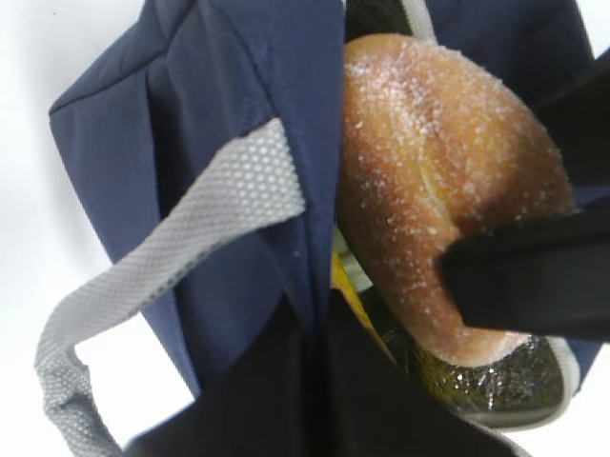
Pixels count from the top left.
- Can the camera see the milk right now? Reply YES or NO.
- NO.
